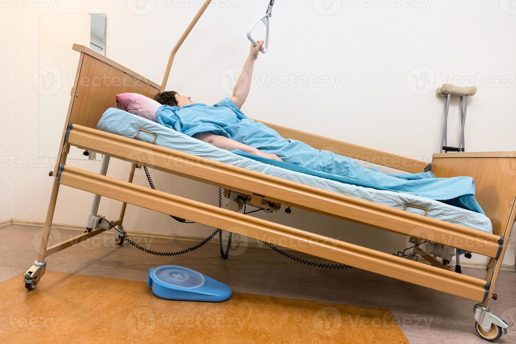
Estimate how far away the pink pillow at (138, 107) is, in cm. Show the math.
Endpoints: (115, 96), (156, 111)
Physical span ≈ 22.3 cm
Span in pixels = √((156 − 115)² + (111 − 96)²) = 44 px
Focal length ≈ 330 px
Distance = focal length × physical span / span in pixels = 330 × 22.3 / 44 = 167.2 cm
